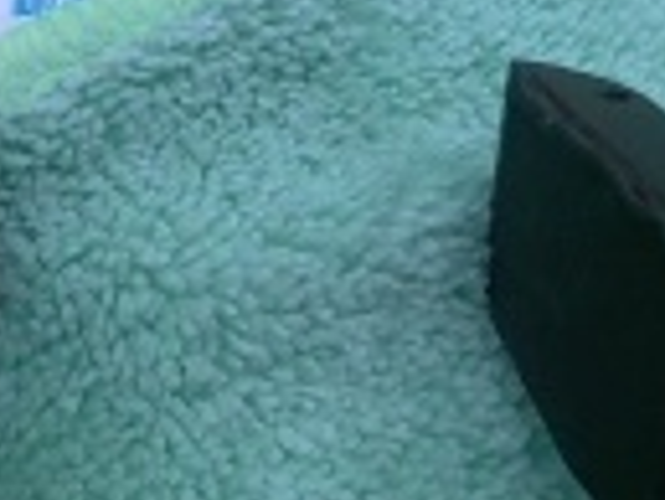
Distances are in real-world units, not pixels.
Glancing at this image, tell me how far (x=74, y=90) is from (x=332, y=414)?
0.120 feet

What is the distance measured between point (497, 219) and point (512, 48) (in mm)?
21

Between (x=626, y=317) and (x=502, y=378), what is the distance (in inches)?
0.71

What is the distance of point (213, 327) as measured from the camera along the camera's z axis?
0.308 ft

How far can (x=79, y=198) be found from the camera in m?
0.096

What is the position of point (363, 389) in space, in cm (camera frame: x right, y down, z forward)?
(0.2, 1.1, 9.4)

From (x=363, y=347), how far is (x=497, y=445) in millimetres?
13

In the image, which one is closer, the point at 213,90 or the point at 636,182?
the point at 636,182

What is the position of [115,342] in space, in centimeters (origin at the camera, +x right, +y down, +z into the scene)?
(-1.8, 0.8, 9.2)

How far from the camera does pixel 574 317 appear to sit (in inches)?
3.43

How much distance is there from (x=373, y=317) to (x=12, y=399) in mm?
31

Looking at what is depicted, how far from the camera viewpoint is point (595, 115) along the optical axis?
0.089 metres

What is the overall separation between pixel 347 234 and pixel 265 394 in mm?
16

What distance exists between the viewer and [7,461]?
87mm

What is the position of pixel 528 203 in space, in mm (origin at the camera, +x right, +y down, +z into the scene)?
(15, -4, 93)

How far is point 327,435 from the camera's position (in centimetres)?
9.2

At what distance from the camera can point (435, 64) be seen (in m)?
0.108

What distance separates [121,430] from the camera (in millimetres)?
89

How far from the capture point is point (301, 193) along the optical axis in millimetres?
100
